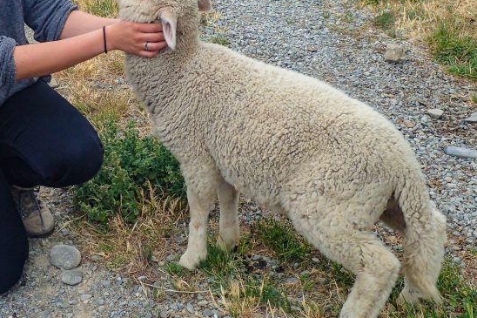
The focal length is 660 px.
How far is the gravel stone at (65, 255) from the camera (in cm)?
393.8
